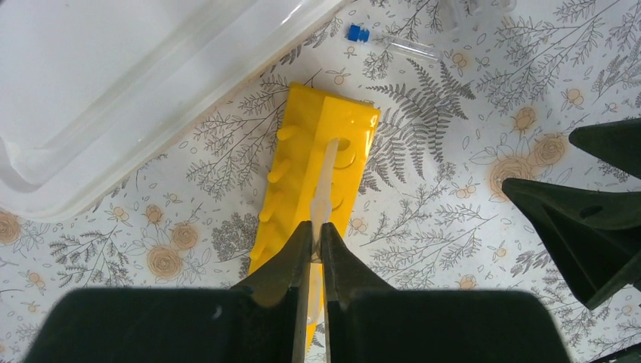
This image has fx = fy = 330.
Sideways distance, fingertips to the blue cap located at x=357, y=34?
Right: 3.2 centimeters.
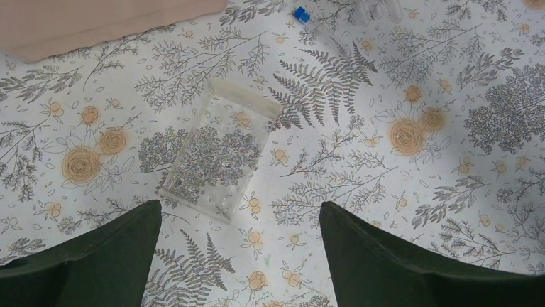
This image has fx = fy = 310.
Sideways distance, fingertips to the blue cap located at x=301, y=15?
Right: 6.9 centimeters.
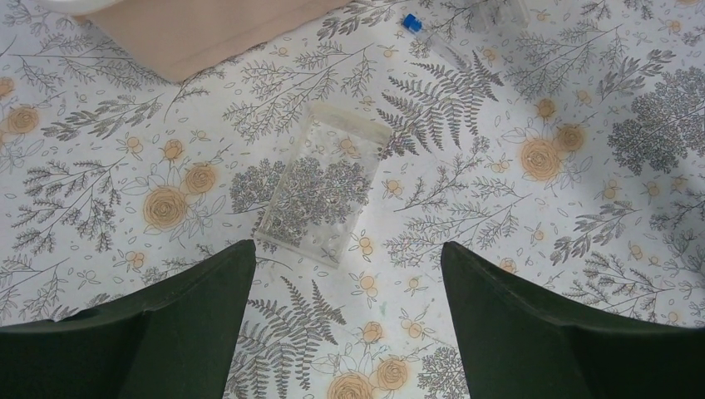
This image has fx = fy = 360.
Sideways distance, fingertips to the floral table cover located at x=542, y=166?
Right: 19.1 centimeters.
